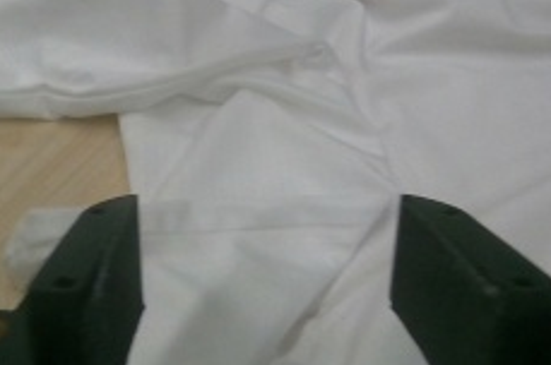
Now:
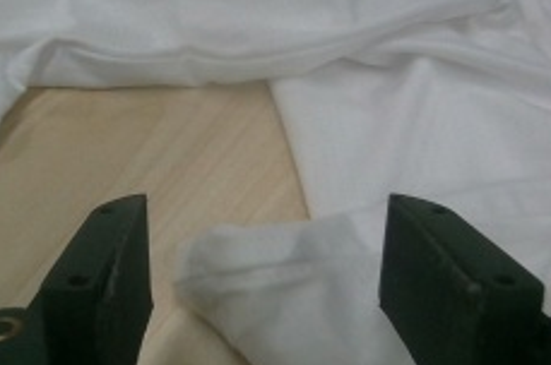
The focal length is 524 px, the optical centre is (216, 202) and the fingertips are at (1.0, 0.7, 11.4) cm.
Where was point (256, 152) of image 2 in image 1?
[98, 176]
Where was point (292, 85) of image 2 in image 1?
[134, 118]
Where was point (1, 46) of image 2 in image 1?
out of view
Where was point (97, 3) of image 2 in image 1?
out of view
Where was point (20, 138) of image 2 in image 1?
out of view
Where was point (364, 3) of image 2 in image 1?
[198, 47]
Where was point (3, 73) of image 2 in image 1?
out of view
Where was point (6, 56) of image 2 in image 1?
out of view
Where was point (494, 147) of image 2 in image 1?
[298, 171]
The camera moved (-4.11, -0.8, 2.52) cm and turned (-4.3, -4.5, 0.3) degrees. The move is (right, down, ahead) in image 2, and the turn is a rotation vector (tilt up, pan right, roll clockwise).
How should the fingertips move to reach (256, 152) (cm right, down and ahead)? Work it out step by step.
Match in image 1: (98, 176)
Lens distortion: small
Corrected for the turn = (98, 176) rotated by (4.3, 4.5, -0.3) degrees = (140, 138)
Parallax in x = 140 - 256 = -116 px
Pixels from centre = 140 - 216 = -76 px
Depth = (focal length * move right - pixels from centre * move ahead) / parallax = (524 * (-4.11) - (-76) * 2.52) / (-116) = (-2153.64 - (-191.52)) / (-116) = -1962.12 / (-116) = 16.9 cm
Right of the camera = (x - centre x) * depth / focal length = (256 - 216) * 16.9 / 524 = 1.3 cm
Down from the camera = (y - centre y) * depth / focal length = (152 - 202) * 16.9 / 524 = -1.6 cm
From the fingertips = (right, down, depth) - fingertips = (1.3, -1.6, 16.9) - (1.0, 0.7, 11.4) = (0.3, -2.3, 5.5) cm
Between the fingers? no
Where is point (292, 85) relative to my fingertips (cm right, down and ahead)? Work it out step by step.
Match in image 1: (134, 118)
Lens distortion: small
Corrected for the turn = (134, 118) rotated by (4.3, 4.5, -0.3) degrees = (174, 78)
Parallax in x = 174 - 292 = -118 px
Pixels from centre = 174 - 216 = -42 px
Depth = (focal length * move right - pixels from centre * move ahead) / parallax = (524 * (-4.11) - (-42) * 2.52) / (-118) = (-2153.64 - (-105.84)) / (-118) = -2047.8 / (-118) = 17.4 cm
Right of the camera = (x - centre x) * depth / focal length = (292 - 216) * 17.4 / 524 = 2.5 cm
Down from the camera = (y - centre y) * depth / focal length = (85 - 202) * 17.4 / 524 = -3.9 cm
From the fingertips = (right, down, depth) - fingertips = (2.5, -3.9, 17.4) - (1.0, 0.7, 11.4) = (1.5, -4.6, 6.0) cm
Between the fingers? no
